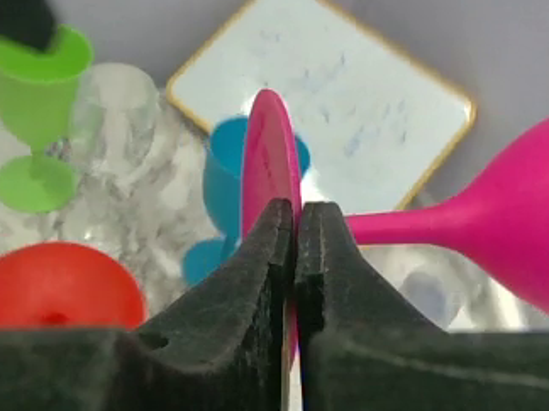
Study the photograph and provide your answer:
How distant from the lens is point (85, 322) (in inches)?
11.45

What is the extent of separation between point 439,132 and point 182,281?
312 mm

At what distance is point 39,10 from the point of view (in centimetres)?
25.9

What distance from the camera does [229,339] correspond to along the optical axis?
78 millimetres

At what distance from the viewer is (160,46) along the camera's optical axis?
82.3 centimetres

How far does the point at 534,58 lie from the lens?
61.7 centimetres

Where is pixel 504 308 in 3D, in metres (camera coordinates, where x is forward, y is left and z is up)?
(0.695, -0.241, -0.108)

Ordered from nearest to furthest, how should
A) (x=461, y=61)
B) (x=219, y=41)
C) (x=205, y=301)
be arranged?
(x=205, y=301), (x=461, y=61), (x=219, y=41)

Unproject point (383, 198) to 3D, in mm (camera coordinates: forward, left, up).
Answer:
(702, -116, 8)

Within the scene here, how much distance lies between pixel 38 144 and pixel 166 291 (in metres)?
0.174

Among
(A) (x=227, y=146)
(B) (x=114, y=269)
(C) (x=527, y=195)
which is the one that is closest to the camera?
(C) (x=527, y=195)

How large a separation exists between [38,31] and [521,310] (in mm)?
582

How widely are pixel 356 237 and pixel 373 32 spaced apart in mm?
702

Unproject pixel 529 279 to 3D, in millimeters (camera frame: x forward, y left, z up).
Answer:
(184, -71, -21)

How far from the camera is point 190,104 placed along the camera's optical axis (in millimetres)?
751

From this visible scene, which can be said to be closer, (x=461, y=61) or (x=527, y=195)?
(x=527, y=195)

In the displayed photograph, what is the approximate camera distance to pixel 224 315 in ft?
0.286

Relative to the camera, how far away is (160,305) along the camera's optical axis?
0.625 m

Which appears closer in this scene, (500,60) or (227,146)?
(227,146)

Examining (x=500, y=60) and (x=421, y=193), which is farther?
(x=421, y=193)

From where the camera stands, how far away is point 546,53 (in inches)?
23.71

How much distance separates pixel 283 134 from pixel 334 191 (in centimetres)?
55.8
